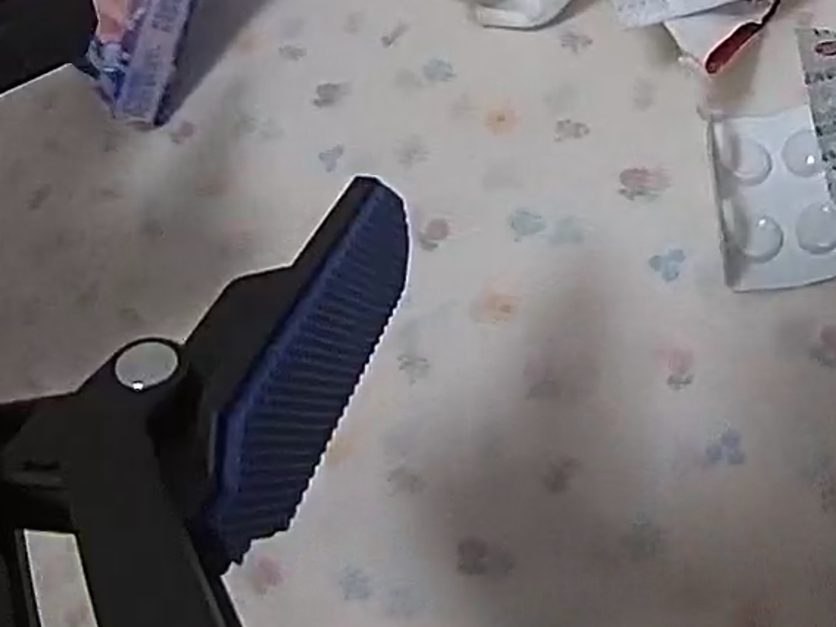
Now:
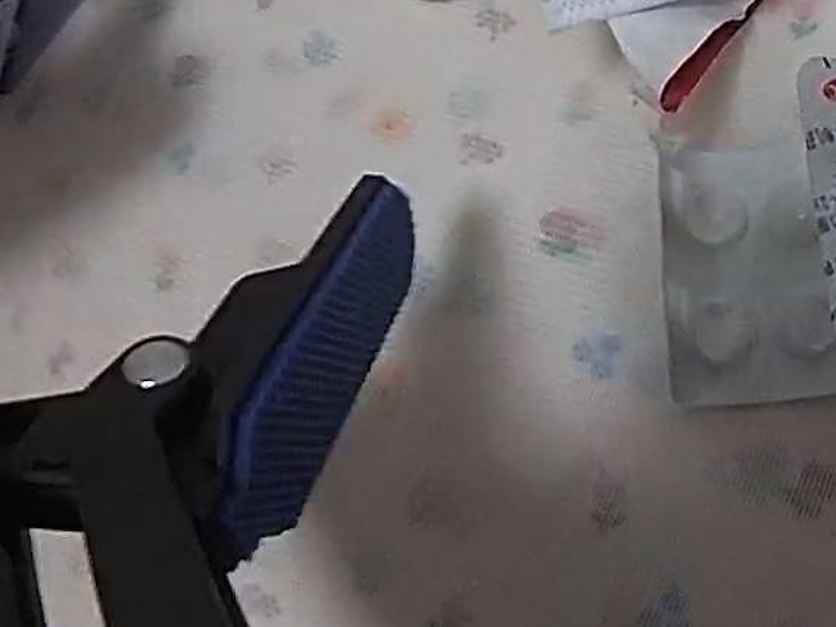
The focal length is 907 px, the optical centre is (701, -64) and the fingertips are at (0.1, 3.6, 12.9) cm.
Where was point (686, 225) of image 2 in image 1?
[727, 166]
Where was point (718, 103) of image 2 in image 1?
[745, 83]
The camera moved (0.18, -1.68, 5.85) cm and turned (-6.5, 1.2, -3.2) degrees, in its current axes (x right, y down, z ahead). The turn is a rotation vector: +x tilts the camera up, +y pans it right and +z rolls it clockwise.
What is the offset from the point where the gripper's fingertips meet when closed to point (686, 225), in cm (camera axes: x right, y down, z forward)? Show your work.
Same point in image 1: (727, 166)
Lens distortion: small
Without the rotation = (727, 166) rotated by (6.5, -1.2, 3.2) degrees = (698, 60)
Disparity in y = 60 − 225 = -165 px
Pixels from centre = 60 − (-64) = 124 px
Depth = (focal length × move down − pixels from centre × move ahead) / disparity = (907 × (-1.68) − 124 × 5.85) / (-165) = (-1523.76 − 725.4) / (-165) = -2249.16 / (-165) = 13.6 cm
Right of the camera ≈ -0.2 cm
Down from the camera ≈ 4.5 cm
Offset = (right, down, depth) − fingertips = (-0.2, 4.5, 13.6) − (0.1, 3.6, 12.9) = (-0.3, 0.9, 0.7) cm
Between the fingers? yes
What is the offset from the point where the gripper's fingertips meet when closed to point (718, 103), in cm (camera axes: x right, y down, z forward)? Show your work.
Same point in image 1: (745, 83)
Lens distortion: small
Without the rotation = (745, 83) rotated by (6.5, -1.2, 3.2) degrees = (720, -19)
Disparity in y = -19 − 103 = -122 px
Pixels from centre = -19 − (-64) = 45 px
Depth = (focal length × move down − pixels from centre × move ahead) / disparity = (907 × (-1.68) − 45 × 5.85) / (-122) = (-1523.76 − 263.25) / (-122) = -1787.01 / (-122) = 14.6 cm
Right of the camera = (x − centre x) × depth / focal length = (718 − 701) × 14.6 / 907 = 0.3 cm
Down from the camera = (y − centre y) × depth / focal length = (103 − (-64)) × 14.6 / 907 = 2.7 cm
Offset = (right, down, depth) − fingertips = (0.3, 2.7, 14.6) − (0.1, 3.6, 12.9) = (0.2, -0.9, 1.7) cm
Between the fingers? no
